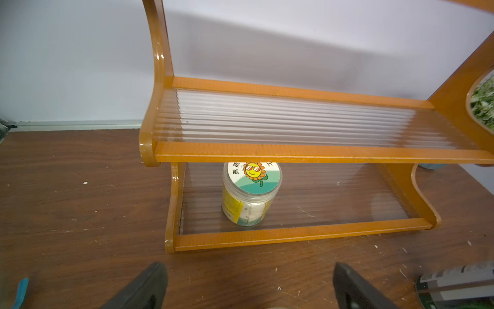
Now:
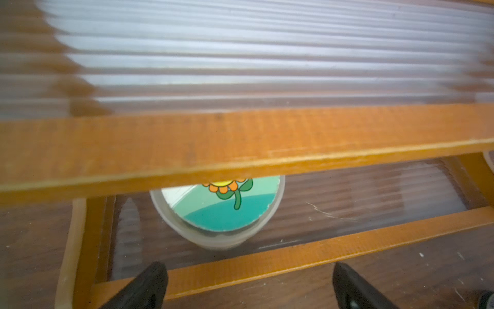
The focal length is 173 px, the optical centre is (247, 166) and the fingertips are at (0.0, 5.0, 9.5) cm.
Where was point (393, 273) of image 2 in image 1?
[355, 255]
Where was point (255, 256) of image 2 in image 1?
[266, 230]
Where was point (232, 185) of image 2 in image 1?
[258, 177]
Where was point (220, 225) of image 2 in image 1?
[254, 191]
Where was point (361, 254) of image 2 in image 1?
[331, 235]
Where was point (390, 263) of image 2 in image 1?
[354, 249]
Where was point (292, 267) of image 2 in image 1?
[288, 237]
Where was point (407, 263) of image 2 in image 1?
[366, 250]
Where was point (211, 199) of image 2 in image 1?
[250, 181]
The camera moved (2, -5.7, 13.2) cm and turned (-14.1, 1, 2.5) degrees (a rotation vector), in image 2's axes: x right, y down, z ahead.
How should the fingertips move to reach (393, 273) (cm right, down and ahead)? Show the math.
Match in image 1: (355, 255)
Lens distortion: small
Corrected for the turn = (355, 255) rotated by (14.1, -1, -2.5) degrees = (345, 202)
Disparity in y = 202 - 273 = -71 px
Pixels from centre = 202 - 166 = 36 px
Depth = (focal length * move down - pixels from centre * move ahead) / disparity = (173 * (-5.7) - 36 * 13.2) / (-71) = (-986.1 - 475.2) / (-71) = -1461.3 / (-71) = 20.6 cm
Right of the camera ≈ 17.5 cm
Down from the camera ≈ 11.8 cm
From the fingertips = (right, down, depth) - fingertips = (17.5, 11.8, 20.6) - (0.0, 5.0, 9.5) = (17.5, 6.8, 11.1) cm
Is that point where the fingertips would close? no
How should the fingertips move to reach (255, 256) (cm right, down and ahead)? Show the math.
Match in image 1: (266, 230)
Lens distortion: small
Corrected for the turn = (266, 230) rotated by (14.1, -1, -2.5) degrees = (264, 184)
Disparity in y = 184 - 256 = -72 px
Pixels from centre = 184 - 166 = 18 px
Depth = (focal length * move down - pixels from centre * move ahead) / disparity = (173 * (-5.7) - 18 * 13.2) / (-72) = (-986.1 - 237.6) / (-72) = -1223.7 / (-72) = 17.0 cm
Right of the camera ≈ 0.8 cm
Down from the camera ≈ 8.1 cm
From the fingertips = (right, down, depth) - fingertips = (0.8, 8.1, 17.0) - (0.0, 5.0, 9.5) = (0.8, 3.1, 7.5) cm
Is that point where the fingertips would close? no
